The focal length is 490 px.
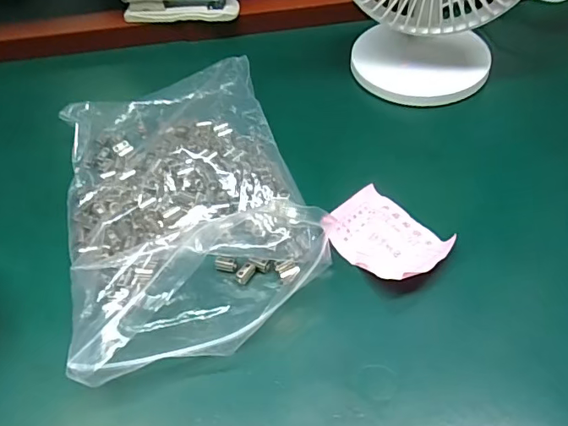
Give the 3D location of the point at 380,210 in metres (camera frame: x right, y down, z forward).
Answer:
(0.075, -0.002, 0.383)

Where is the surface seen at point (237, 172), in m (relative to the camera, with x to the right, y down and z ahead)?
(-0.038, -0.033, 0.412)

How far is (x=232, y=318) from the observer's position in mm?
337

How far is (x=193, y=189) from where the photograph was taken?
0.401m

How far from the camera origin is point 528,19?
55.3 cm

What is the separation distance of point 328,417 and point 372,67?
1.120ft

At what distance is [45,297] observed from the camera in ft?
1.171

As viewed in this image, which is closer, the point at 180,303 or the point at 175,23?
the point at 180,303

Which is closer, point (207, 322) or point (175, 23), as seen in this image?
point (207, 322)

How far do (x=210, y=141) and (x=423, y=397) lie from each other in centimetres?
27.3

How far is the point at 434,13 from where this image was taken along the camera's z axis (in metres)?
0.426

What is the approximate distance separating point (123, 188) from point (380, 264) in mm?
213

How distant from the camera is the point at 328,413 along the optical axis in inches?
11.55

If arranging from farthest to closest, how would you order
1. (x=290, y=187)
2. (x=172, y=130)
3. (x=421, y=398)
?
(x=172, y=130) → (x=290, y=187) → (x=421, y=398)

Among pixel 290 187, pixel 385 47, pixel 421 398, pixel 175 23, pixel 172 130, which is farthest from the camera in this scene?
pixel 175 23

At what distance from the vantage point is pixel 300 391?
0.307m

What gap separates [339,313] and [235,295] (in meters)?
0.074

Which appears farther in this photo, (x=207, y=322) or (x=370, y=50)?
(x=370, y=50)

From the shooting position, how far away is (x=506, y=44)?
55.3 cm

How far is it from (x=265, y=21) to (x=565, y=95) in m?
0.341

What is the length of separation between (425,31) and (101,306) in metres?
0.347

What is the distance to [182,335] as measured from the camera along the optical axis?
1.086ft

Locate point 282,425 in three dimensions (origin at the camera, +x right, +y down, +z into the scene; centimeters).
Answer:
(-0.1, 12.5, 29.2)
